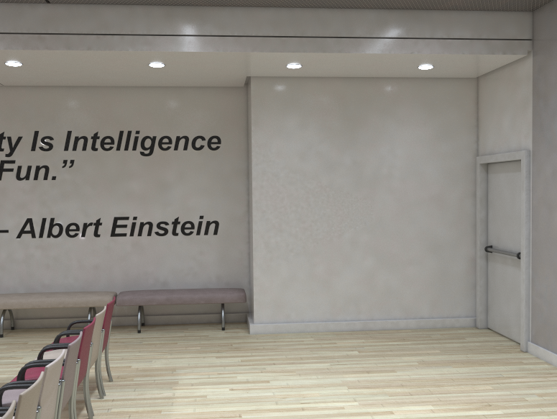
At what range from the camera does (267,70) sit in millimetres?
8190

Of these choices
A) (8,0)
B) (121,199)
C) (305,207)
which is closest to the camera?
(8,0)

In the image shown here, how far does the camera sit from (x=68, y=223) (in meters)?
9.30

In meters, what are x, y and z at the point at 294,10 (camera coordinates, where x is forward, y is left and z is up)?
(7.17, -0.18, 2.23)

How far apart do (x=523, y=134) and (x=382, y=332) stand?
3.17 m

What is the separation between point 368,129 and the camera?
8852mm

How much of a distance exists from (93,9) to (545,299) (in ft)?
19.6

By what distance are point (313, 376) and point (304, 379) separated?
0.13 meters

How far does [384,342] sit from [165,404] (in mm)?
3356

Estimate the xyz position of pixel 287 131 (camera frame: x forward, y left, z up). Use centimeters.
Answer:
(874, -12, 107)

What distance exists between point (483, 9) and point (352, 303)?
4.13 meters

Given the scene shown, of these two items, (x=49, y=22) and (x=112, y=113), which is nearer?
(x=49, y=22)

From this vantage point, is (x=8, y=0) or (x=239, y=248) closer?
(x=8, y=0)

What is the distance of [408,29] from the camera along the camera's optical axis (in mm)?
7313

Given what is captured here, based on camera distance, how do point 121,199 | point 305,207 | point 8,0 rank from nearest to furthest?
point 8,0 < point 305,207 < point 121,199

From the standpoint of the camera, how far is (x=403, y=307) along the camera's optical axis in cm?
898

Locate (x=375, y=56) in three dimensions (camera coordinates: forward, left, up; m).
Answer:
(7.44, -1.13, 1.77)

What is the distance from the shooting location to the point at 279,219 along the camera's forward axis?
28.8 feet

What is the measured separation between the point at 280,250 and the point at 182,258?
1636mm

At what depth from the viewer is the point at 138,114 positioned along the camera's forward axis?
30.7 feet

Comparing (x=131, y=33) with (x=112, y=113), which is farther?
(x=112, y=113)

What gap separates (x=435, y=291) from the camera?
9.02 metres

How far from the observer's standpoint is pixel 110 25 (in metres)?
6.97
